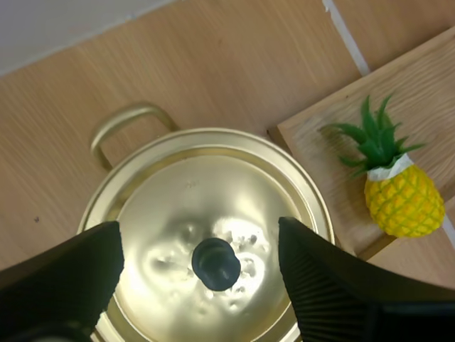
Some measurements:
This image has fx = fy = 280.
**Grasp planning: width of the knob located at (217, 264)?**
31 mm

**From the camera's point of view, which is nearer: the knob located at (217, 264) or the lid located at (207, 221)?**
The knob

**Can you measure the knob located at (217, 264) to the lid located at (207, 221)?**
33 mm

